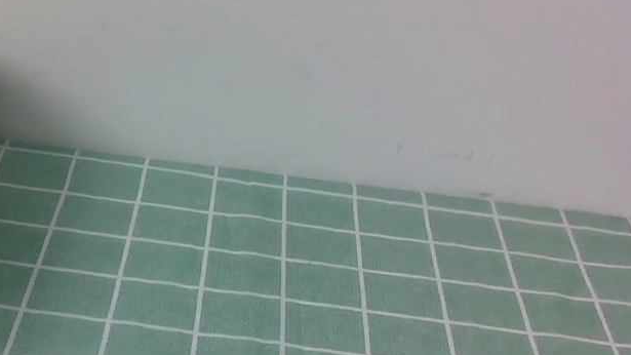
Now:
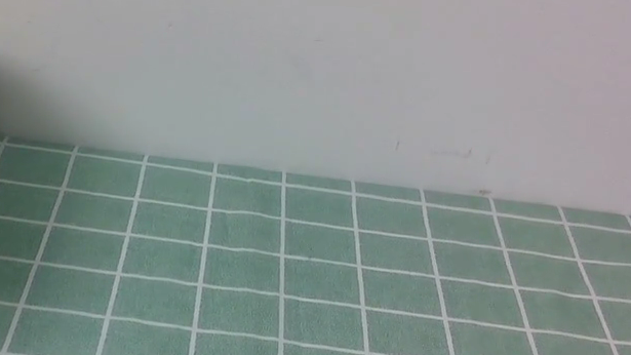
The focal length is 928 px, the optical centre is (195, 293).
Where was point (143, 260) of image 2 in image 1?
[144, 263]
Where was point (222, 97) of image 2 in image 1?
[223, 101]
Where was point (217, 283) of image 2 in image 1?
[218, 287]
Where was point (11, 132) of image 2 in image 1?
[12, 136]
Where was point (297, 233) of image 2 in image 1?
[297, 236]
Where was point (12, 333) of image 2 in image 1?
[14, 337]
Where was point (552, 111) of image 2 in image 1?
[553, 113]
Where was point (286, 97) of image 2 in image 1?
[287, 101]
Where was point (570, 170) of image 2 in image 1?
[572, 173]
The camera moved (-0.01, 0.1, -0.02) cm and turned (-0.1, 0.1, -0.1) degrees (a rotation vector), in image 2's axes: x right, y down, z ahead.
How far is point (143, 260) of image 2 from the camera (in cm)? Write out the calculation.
Same point in image 1: (144, 263)
Lens distortion: small
Corrected for the turn = (144, 263) rotated by (0.1, -0.1, 0.1) degrees = (142, 261)
Shift in x = 142 − 143 = -1 px, too small to triangulate
Depth by eye ≈ 56.1 cm
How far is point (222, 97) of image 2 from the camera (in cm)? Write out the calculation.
Same point in image 1: (223, 101)
Lens distortion: small
Corrected for the turn = (223, 101) rotated by (0.1, -0.1, 0.1) degrees = (222, 99)
Shift in y = 99 − 97 = 2 px, too small to triangulate
Depth by eye ≈ 62.6 cm
